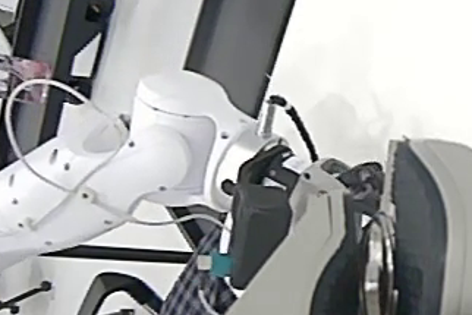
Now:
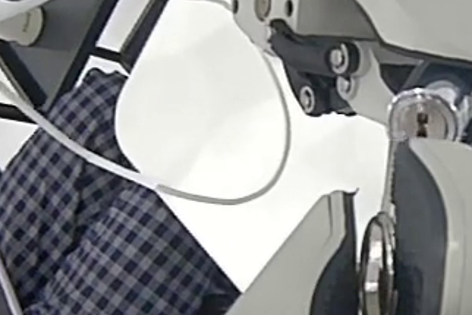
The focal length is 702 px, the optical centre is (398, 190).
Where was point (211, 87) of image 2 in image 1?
hidden
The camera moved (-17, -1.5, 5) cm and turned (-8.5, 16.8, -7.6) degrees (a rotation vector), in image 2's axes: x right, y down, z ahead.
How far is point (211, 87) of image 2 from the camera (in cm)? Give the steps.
In image 1: hidden, so can't triangulate
Estimated depth ~ 64.3 cm
